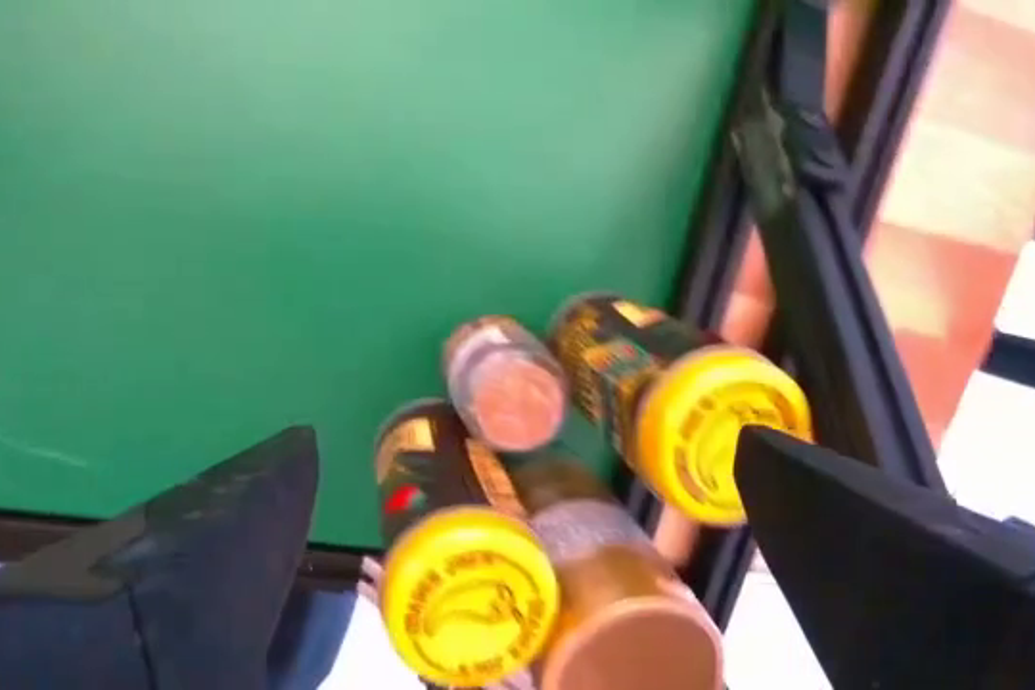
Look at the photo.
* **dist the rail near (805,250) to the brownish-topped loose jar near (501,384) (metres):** 0.11
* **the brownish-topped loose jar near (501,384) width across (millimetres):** 38
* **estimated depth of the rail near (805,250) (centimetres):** 20
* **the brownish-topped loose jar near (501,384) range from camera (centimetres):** 22
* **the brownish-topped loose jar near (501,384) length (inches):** 2
